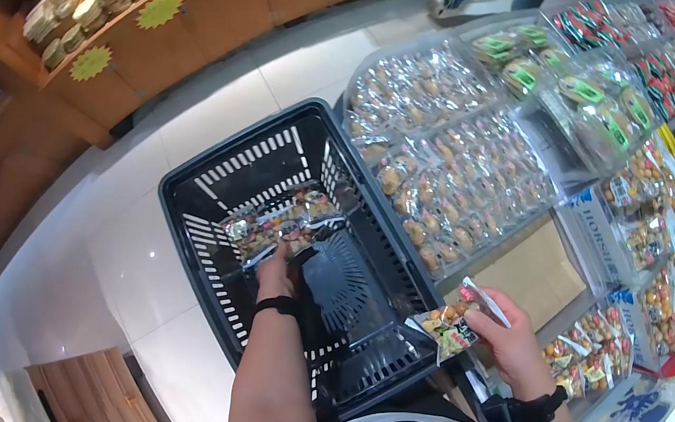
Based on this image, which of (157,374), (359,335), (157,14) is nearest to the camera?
(359,335)

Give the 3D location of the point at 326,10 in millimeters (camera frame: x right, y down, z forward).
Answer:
(-78, -1020, 1434)

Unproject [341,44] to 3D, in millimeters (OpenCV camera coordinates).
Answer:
(4, -788, 1408)

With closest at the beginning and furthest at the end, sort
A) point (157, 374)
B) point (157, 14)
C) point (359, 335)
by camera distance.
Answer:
1. point (359, 335)
2. point (157, 14)
3. point (157, 374)

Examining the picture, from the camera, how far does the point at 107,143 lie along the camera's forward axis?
1.28 m

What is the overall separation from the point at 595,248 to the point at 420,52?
48.8cm

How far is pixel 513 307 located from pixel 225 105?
137.4cm

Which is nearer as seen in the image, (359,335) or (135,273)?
(359,335)

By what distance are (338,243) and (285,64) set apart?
1.05 m

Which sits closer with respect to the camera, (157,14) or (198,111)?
(157,14)

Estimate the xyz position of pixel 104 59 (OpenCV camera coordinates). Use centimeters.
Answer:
(-88.1, -57.5, 89.1)

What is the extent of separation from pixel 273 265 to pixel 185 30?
1120mm

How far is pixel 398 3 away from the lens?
1.48 metres

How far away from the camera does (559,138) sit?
49.6 centimetres

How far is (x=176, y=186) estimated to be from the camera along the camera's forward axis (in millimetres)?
498

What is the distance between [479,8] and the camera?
4.802ft

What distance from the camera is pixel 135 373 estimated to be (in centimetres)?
108.2

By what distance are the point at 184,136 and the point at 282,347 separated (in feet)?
4.07

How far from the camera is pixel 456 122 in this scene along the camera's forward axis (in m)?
0.50

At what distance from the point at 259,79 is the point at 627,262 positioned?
4.874 feet

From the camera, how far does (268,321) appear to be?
422mm

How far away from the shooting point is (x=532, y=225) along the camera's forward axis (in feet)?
1.69
